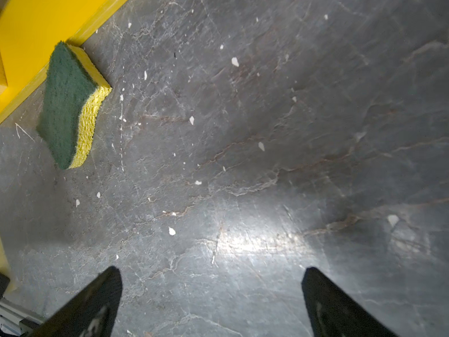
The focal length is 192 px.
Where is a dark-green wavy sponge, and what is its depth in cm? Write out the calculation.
Position in the image: (66, 106)
Endpoints: (52, 155), (87, 56)
Apparent span = sqrt((87 - 52)**2 + (155 - 56)**2) = 105 px
Real span ~ 11.6 cm
Depth = focal length * real span / apparent span = 192 * 11.6 / 105 = 21.2 cm
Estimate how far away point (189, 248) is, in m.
0.173
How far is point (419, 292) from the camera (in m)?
0.101
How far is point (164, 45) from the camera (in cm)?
15.8
